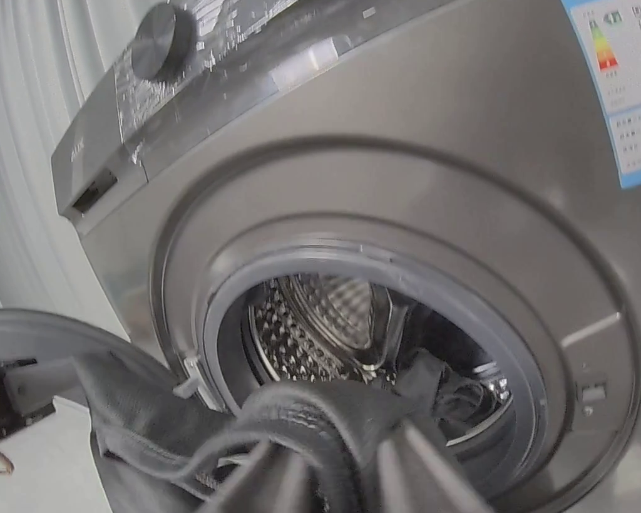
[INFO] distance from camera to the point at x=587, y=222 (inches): 5.3
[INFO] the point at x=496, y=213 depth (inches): 6.2
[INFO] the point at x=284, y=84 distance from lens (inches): 6.8
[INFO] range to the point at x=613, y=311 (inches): 5.7
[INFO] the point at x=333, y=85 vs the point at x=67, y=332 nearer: point at x=333, y=85
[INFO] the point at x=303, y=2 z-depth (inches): 5.6
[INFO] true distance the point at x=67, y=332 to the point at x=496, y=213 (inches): 15.7
